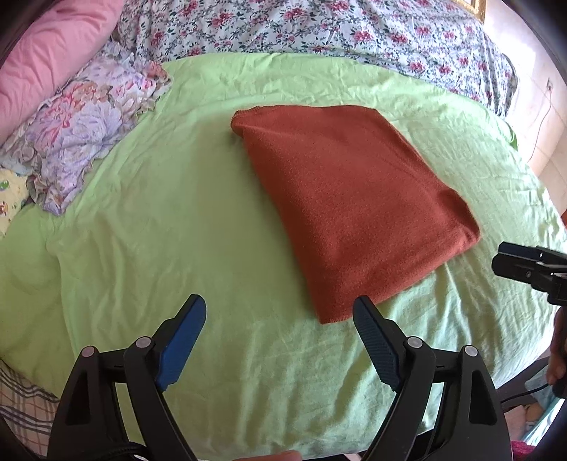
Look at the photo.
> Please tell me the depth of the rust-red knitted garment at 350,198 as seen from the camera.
9.0 inches
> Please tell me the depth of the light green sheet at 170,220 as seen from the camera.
10.0 inches
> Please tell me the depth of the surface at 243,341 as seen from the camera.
7.2 inches
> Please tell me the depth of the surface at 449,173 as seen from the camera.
11.5 inches
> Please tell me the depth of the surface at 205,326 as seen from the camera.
7.4 inches
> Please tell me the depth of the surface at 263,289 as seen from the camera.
8.3 inches
